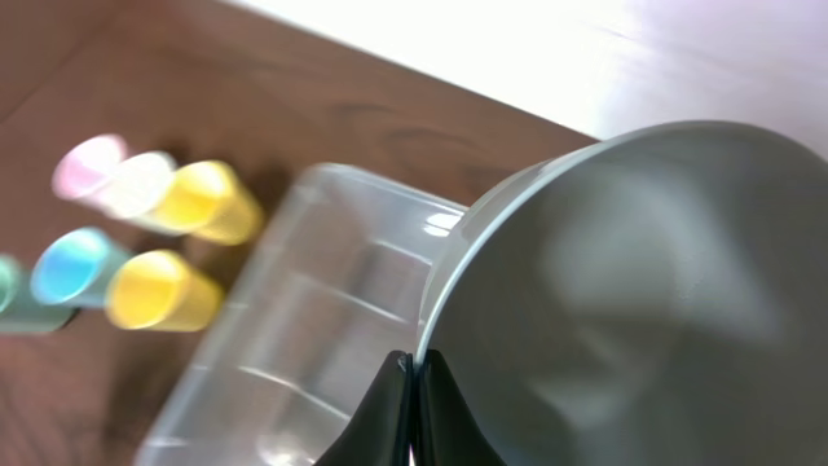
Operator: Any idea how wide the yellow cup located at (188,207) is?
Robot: 10.3 cm or so.
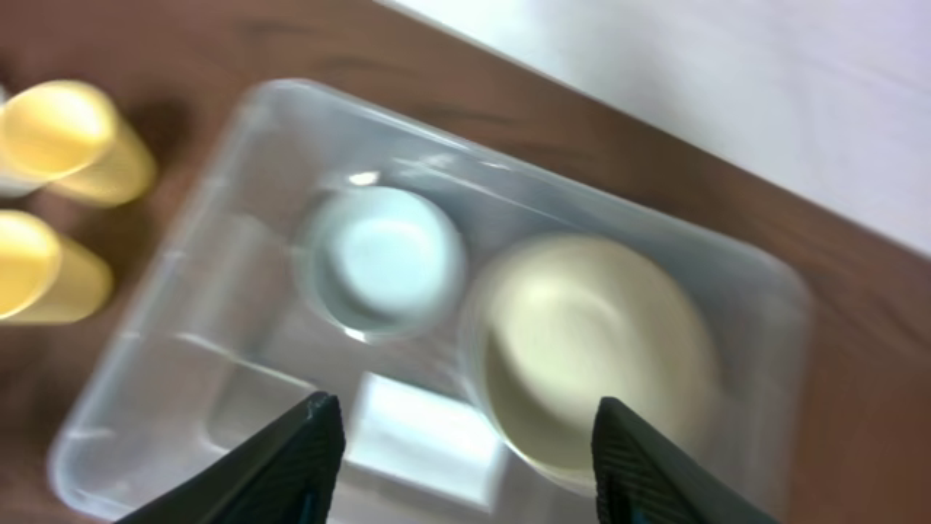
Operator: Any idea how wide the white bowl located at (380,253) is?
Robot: 14.6 cm or so.
